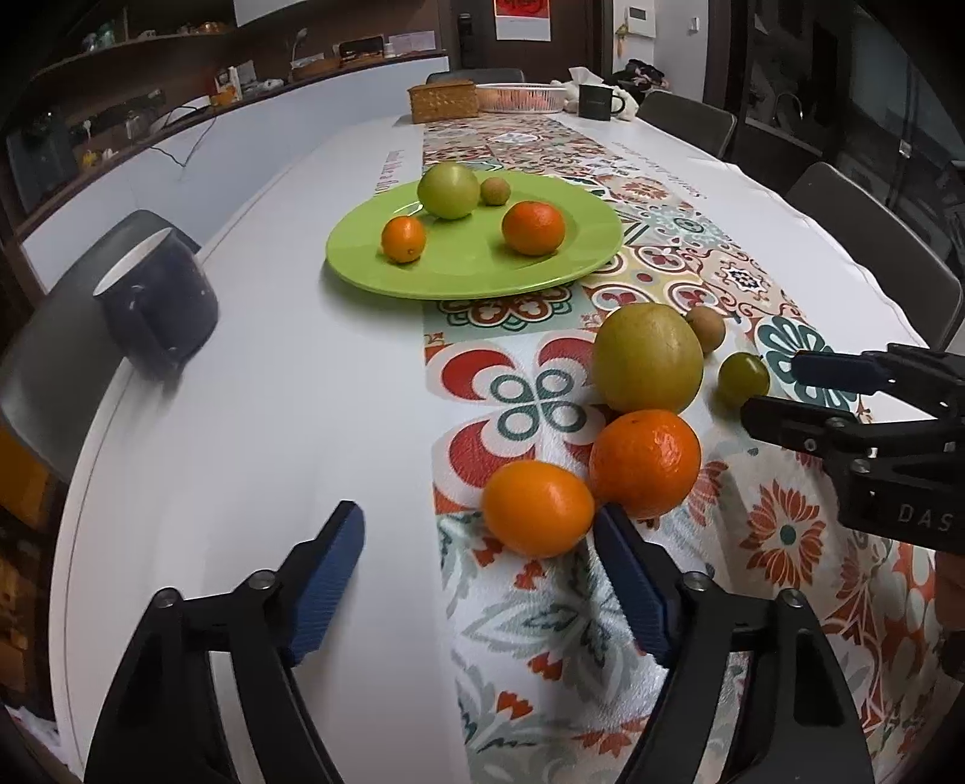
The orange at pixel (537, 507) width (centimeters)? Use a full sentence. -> The physical width of the orange at pixel (537, 507) comes out to 3.6 cm.
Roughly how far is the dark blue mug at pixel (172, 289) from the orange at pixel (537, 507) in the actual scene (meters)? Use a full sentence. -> Going straight from the dark blue mug at pixel (172, 289) to the orange at pixel (537, 507) covers 0.257 m.
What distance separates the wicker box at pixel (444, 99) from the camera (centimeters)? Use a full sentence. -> The depth of the wicker box at pixel (444, 99) is 63.2 cm.
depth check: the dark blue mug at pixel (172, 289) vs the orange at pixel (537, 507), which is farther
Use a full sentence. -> Of the dark blue mug at pixel (172, 289) and the orange at pixel (537, 507), the camera is farther from the dark blue mug.
